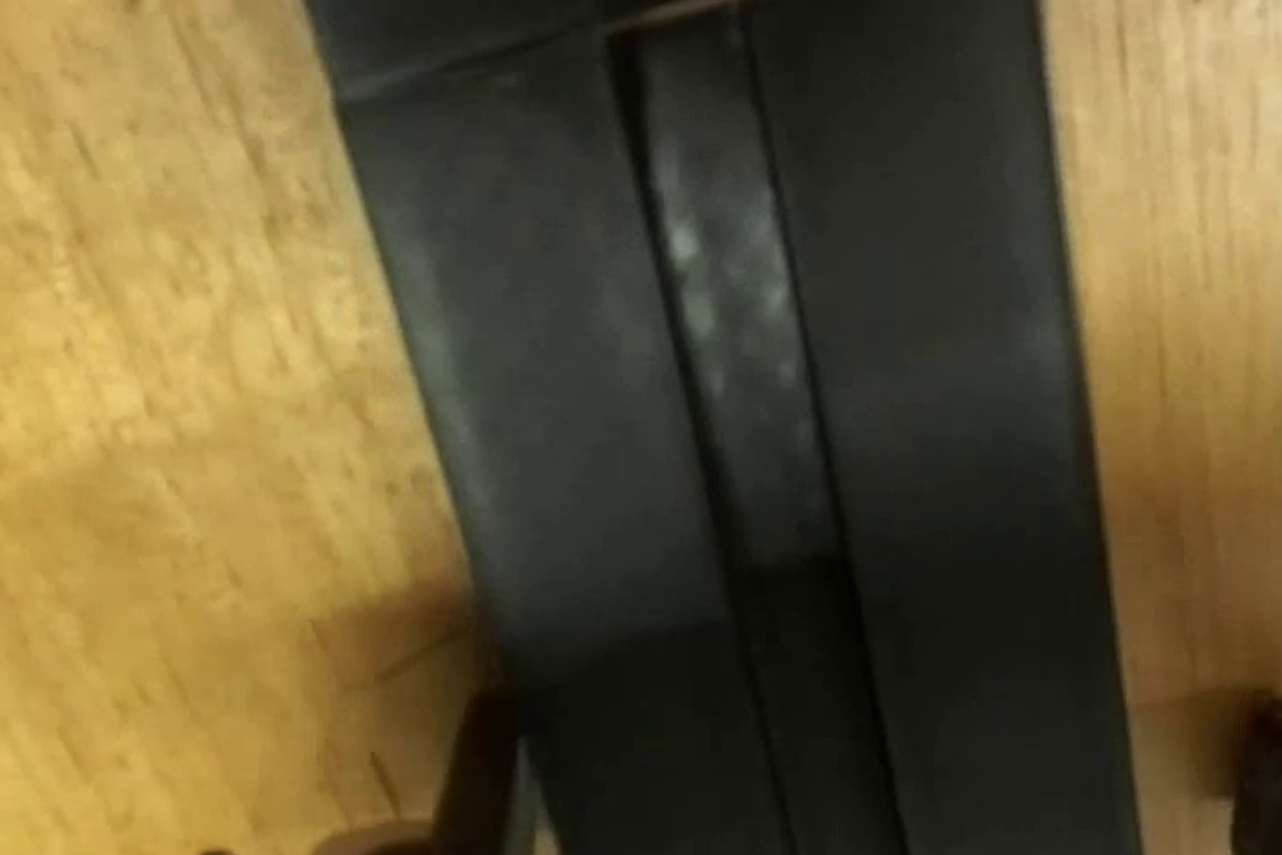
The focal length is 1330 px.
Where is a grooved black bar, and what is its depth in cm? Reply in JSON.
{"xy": [895, 46], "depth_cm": 12.6}
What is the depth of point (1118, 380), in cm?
14.4
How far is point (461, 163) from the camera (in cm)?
12.8
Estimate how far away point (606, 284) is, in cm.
13.2
